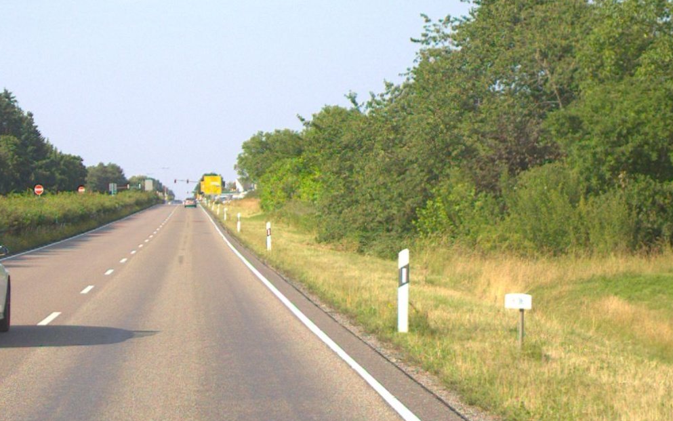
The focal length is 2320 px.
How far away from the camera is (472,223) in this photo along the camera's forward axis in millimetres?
68690

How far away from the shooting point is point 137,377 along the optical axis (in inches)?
825

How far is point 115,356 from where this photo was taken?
2413 cm

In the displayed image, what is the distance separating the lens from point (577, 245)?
214ft

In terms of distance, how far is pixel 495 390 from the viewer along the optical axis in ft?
64.9

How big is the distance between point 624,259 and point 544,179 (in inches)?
500

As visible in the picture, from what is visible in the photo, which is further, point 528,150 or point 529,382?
point 528,150

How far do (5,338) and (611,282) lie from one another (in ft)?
97.3

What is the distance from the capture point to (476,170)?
77.8 metres

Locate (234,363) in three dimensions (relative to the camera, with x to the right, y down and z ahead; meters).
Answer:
(-1.01, 1.51, 23.01)

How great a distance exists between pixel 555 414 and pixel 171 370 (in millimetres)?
5846

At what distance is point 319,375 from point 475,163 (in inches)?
2226

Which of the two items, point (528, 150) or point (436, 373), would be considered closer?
point (436, 373)

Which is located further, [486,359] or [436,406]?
[486,359]

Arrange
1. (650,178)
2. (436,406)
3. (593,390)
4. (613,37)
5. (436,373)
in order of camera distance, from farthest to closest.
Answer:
(613,37) > (650,178) > (436,373) > (593,390) > (436,406)

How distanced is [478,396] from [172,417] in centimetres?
355

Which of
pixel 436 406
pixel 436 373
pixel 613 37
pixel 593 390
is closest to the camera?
pixel 436 406

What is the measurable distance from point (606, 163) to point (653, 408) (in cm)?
5000

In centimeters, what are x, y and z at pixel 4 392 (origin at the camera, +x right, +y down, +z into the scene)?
(-275, 150, 1913)

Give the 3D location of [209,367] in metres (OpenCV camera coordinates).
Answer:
(-1.22, 1.51, 22.34)

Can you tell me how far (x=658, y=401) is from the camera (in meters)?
19.0

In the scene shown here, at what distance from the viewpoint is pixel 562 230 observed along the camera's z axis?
213ft

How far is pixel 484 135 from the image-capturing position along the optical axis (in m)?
78.4
